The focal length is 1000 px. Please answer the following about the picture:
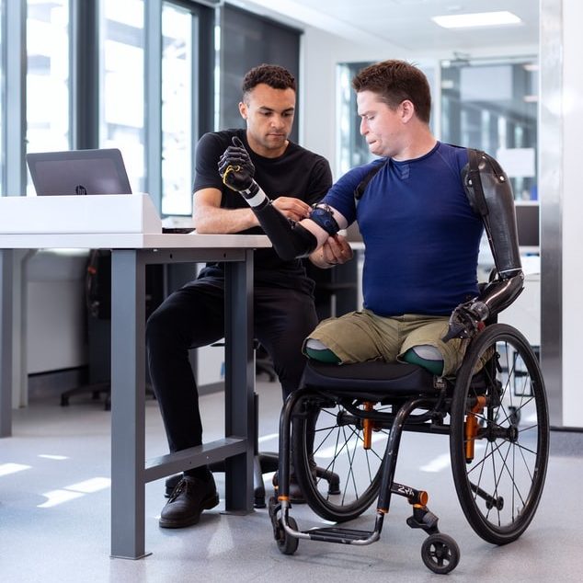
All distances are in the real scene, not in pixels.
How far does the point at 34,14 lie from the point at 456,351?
3.70 meters

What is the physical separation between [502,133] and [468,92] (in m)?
0.45

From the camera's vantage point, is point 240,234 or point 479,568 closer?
point 479,568

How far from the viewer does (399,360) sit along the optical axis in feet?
7.50

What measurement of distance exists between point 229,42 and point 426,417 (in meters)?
5.13

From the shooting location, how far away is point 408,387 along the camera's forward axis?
219cm

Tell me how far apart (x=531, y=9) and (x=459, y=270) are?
194 inches

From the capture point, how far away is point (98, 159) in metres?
2.47

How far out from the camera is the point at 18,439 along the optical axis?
12.9ft

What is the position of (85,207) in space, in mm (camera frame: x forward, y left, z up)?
(2254, 464, 189)

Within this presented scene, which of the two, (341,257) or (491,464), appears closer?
(341,257)

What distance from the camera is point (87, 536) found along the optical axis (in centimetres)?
250

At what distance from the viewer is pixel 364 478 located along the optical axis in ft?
10.5

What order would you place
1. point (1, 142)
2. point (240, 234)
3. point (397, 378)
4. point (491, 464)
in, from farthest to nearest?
point (1, 142), point (491, 464), point (240, 234), point (397, 378)

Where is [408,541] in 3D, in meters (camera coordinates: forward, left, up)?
(2.46, -0.29, -0.61)

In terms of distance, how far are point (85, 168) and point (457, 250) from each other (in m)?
0.94

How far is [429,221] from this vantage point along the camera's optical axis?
92.4 inches

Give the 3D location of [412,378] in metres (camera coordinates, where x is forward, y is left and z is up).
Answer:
(2.19, -0.26, -0.19)

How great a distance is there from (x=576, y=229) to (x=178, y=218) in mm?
2461

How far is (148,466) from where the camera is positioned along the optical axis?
7.68ft

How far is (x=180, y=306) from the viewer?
278 centimetres

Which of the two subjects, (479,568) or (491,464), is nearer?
(479,568)

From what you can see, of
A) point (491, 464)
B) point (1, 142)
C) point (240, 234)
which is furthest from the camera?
point (1, 142)
